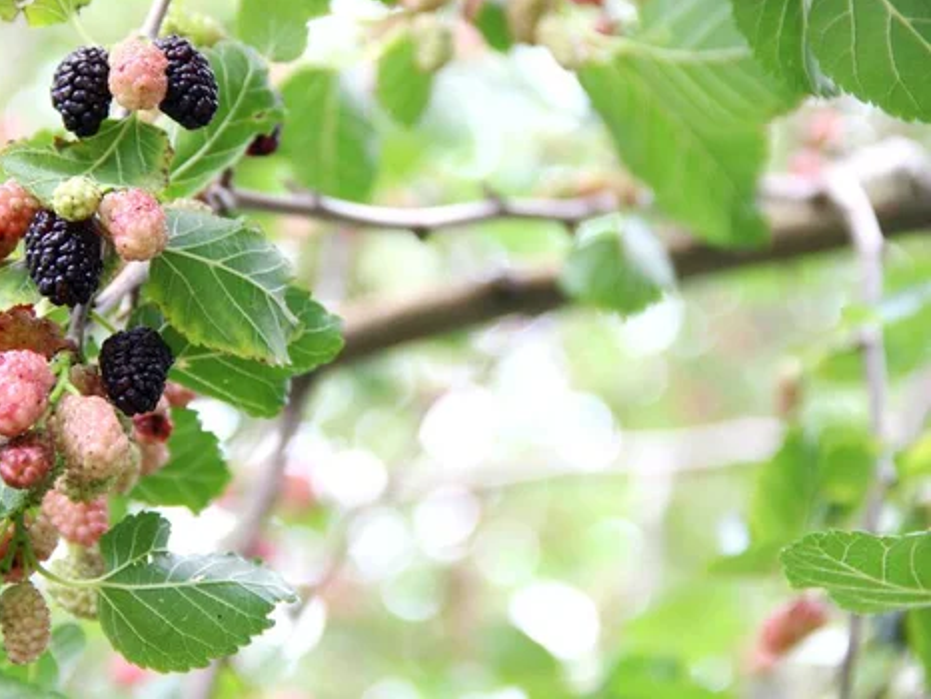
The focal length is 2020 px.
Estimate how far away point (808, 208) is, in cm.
67.7
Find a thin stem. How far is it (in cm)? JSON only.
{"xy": [164, 0], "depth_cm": 38.6}
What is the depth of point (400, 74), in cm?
54.5
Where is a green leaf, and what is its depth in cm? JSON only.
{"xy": [692, 110], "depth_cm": 54.1}
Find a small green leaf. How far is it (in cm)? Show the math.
Position in the image: (178, 600)
Opposite edges: (104, 580), (272, 624)
Span in pixels = sqrt((272 - 104)^2 + (624 - 580)^2) = 174 px
True span ≈ 3.2 cm
Distance = focal length * true span / span in pixels = 2020 * 3.2 / 174 = 37.1 cm
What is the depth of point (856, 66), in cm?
40.5
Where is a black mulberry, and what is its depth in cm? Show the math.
Position in the image: (64, 258)
Opposite edges: (44, 210), (82, 302)
Span in pixels = sqrt((82 - 44)^2 + (302 - 210)^2) = 100 px
True span ≈ 1.7 cm
Distance = focal length * true span / span in pixels = 2020 * 1.7 / 100 = 34.3 cm
